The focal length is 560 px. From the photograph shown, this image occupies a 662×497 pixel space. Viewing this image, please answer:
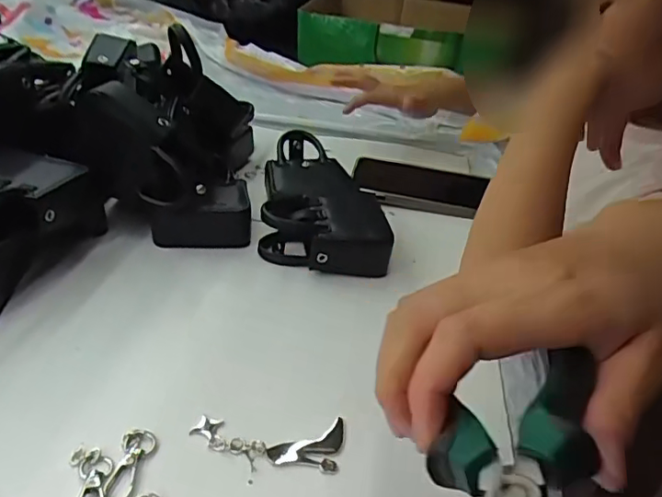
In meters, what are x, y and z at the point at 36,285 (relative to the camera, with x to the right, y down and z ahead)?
(-0.207, 0.026, 0.392)

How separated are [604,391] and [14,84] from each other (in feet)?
1.43

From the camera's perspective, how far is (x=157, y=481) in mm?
274

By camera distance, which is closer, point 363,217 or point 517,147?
point 517,147

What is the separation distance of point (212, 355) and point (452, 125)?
43.9 centimetres

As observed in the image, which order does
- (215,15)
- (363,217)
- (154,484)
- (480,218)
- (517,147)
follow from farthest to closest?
(215,15) > (363,217) > (480,218) > (517,147) > (154,484)

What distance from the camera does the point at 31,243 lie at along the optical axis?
1.184 feet

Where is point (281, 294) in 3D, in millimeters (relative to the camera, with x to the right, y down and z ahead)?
(-39, 36, 442)

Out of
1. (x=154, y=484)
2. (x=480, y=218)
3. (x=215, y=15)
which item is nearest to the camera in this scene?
(x=154, y=484)

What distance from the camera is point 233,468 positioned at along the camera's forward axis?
0.28 metres

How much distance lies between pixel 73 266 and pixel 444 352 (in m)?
0.32

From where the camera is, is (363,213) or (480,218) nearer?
(480,218)

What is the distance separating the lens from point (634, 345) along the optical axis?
0.20 m

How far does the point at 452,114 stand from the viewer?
2.242ft

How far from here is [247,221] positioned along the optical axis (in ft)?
1.44

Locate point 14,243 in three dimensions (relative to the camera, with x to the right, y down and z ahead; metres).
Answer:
(-0.201, -0.003, 0.355)

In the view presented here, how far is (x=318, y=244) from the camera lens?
41.1cm

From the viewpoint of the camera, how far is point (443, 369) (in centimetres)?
19.0

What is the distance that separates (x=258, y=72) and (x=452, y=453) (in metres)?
0.69

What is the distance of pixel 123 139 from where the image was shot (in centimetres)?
40.8

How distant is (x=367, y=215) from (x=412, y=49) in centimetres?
48.8

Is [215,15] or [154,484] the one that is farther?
[215,15]

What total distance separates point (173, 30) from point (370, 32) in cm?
37.9
